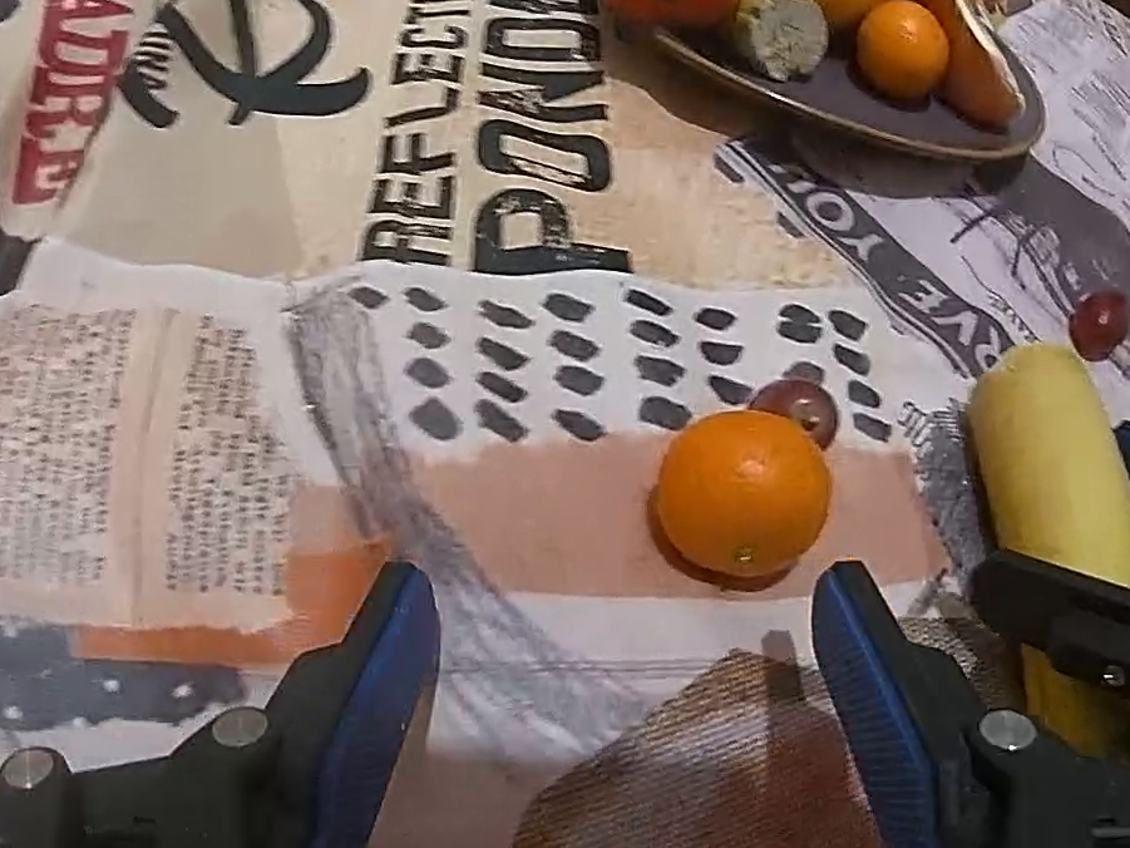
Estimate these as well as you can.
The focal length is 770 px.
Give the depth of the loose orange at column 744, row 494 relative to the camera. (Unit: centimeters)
Close to 13.7 cm.
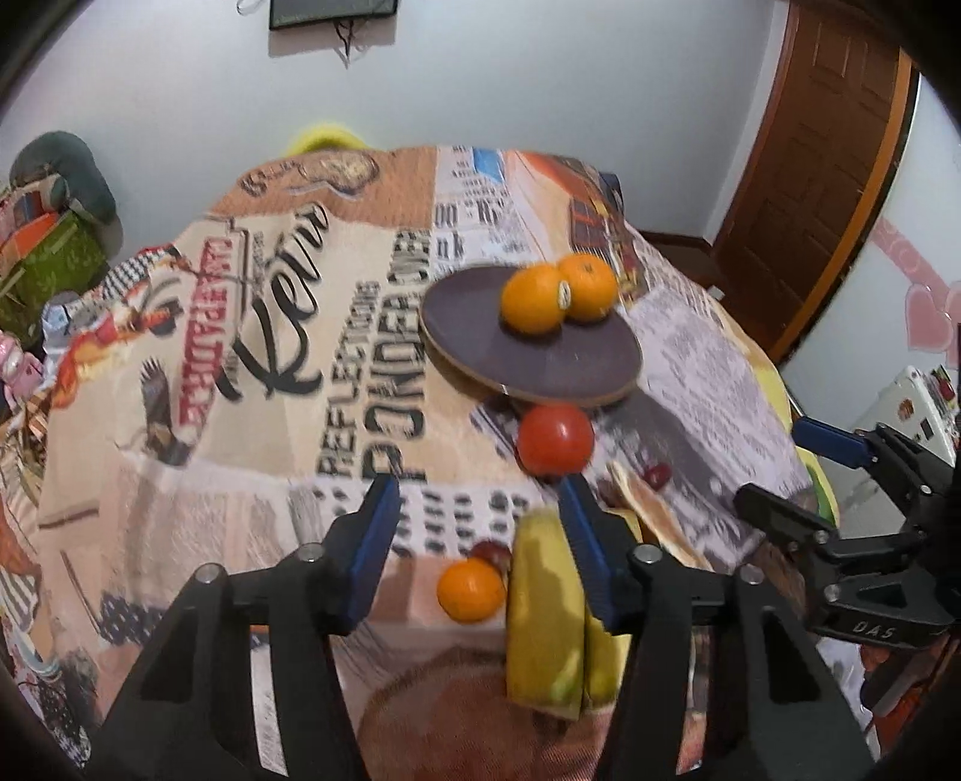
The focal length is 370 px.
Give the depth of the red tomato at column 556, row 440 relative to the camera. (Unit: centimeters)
Close to 20.8 cm.
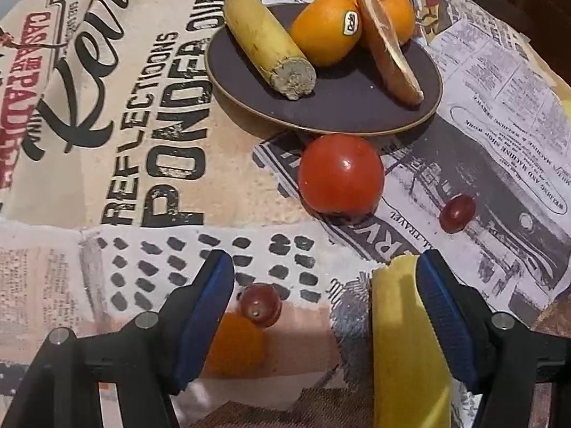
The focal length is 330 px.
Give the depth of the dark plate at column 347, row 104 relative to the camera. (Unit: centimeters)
Close to 24.0 cm.
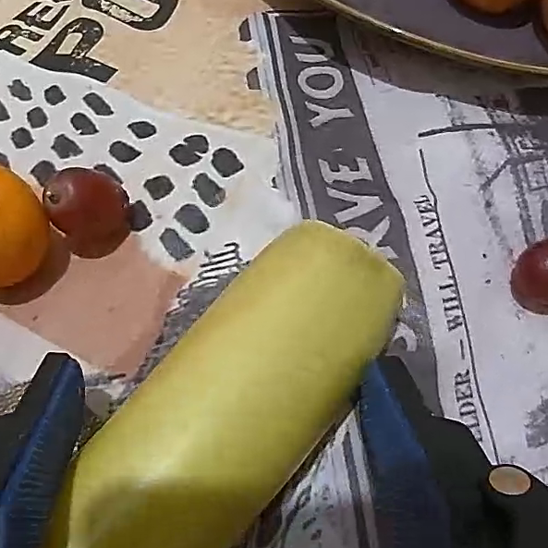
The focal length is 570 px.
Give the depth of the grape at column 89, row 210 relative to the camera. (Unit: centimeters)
Close to 14.9 cm.
